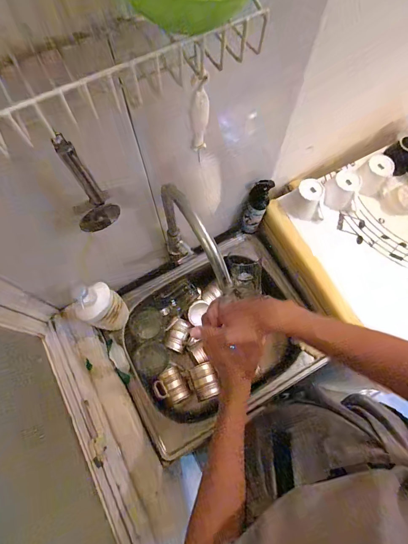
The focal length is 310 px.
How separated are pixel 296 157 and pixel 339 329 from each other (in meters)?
0.781

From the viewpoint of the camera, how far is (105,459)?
23.95 inches

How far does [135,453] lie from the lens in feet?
2.154

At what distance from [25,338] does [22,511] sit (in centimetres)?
25.1

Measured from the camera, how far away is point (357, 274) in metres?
0.738

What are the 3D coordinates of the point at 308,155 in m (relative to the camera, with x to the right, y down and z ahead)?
(0.344, -0.382, 1.031)

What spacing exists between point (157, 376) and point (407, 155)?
2.716 ft

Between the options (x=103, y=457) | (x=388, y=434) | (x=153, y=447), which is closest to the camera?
(x=388, y=434)

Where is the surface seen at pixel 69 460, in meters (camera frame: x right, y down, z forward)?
(-0.237, 0.332, 0.553)

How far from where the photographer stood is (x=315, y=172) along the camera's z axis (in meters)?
1.049

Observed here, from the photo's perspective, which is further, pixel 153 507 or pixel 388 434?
pixel 153 507

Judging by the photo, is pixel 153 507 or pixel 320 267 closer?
pixel 153 507

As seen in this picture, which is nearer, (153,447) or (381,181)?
(153,447)

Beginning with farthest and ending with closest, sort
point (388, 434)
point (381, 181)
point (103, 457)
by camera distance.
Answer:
point (381, 181) > point (103, 457) > point (388, 434)

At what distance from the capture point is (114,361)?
737 mm

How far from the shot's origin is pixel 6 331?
0.506 m

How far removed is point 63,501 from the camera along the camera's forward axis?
506 millimetres

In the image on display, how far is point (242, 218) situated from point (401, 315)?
0.434 meters

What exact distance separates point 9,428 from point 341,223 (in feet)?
2.577

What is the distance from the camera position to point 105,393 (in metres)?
0.687

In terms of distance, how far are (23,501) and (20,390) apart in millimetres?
154

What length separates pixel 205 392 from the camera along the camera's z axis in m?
0.828

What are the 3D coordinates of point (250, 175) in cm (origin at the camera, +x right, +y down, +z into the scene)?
(10.5, -22.0, 71.2)
